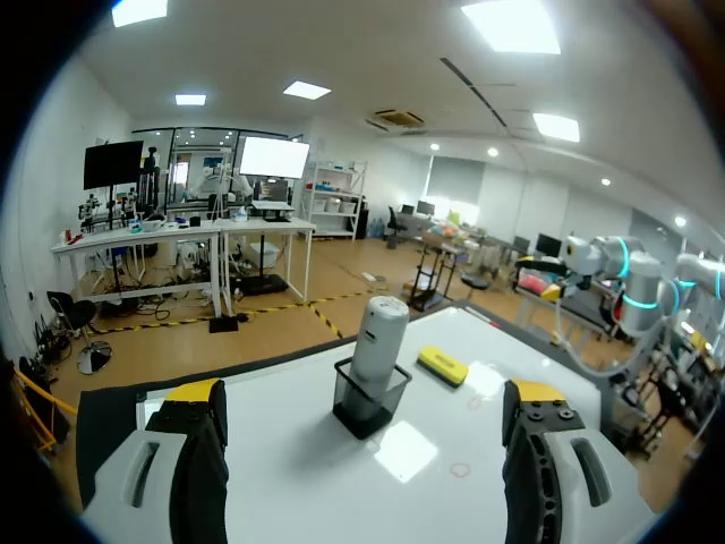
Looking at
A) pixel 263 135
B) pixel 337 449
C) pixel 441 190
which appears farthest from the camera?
pixel 441 190

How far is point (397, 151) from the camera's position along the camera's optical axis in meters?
5.33

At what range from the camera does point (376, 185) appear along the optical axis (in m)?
5.44

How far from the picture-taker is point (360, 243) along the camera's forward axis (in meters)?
5.06

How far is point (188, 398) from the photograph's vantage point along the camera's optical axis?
6.6 cm

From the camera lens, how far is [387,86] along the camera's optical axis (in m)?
2.40

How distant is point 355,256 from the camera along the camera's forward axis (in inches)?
159.05

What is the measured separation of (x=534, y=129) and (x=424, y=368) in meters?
3.70

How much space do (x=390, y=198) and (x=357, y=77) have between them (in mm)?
3658

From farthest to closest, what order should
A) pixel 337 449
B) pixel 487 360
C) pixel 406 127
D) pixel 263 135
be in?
pixel 263 135 > pixel 406 127 > pixel 487 360 > pixel 337 449

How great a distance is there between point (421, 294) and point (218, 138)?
5.73 meters

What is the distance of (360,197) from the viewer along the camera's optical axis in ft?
16.11

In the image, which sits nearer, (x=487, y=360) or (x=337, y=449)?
(x=337, y=449)

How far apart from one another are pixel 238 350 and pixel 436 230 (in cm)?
204.2

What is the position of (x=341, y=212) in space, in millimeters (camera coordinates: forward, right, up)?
(4827, -549, 1403)

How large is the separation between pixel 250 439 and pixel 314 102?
4.51 m

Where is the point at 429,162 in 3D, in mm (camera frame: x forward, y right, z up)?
(5960, 1721, 3271)

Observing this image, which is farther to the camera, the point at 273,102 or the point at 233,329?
the point at 273,102

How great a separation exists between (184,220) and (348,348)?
1.77 m

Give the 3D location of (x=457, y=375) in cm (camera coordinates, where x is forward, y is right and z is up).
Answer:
(41.1, 17.0, -18.3)

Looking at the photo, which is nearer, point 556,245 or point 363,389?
point 363,389

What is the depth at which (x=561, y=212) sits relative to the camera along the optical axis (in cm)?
351.1

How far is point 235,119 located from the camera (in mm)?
3952
